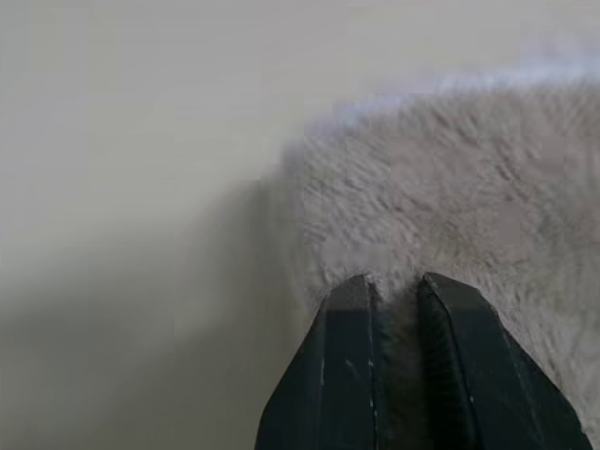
i need the depth for the fuzzy cloth at <522, 272>
Reply in plain English.
The camera is 99 mm from the fuzzy cloth at <522, 272>.
What's the range from the camera to pixel <439, 125>? Reply in plain English.
Looks like 116 mm.
Find the distance between pixel <408, 318> and the fuzzy cloth at <522, 272>. Reply in plain English.
Around 26 mm, point to point.
From the camera's point of view, which is nearer: pixel <419, 408> or pixel <420, 188>? Reply in plain English.
It looks like pixel <419, 408> is nearer.
So how far is pixel <419, 408> from pixel <514, 183>? Reply in plain English.
approx 52 mm
Can you tell how far pixel <408, 318> is from the camera? Reply in plain English.
Roughly 92 mm.
Distance of pixel <533, 204> relative to pixel <384, 276>? Reply in plain English.
Approximately 35 mm.
